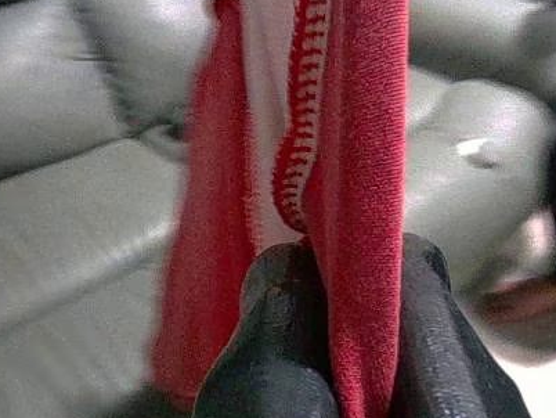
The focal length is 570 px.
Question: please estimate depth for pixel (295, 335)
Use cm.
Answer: Roughly 6.2 centimetres.

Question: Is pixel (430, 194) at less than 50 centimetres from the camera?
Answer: No.

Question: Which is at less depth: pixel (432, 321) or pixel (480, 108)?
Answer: Pixel (432, 321).

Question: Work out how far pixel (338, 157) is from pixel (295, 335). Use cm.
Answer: Roughly 2.0 centimetres.

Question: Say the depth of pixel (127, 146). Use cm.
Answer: Roughly 87.6 centimetres.

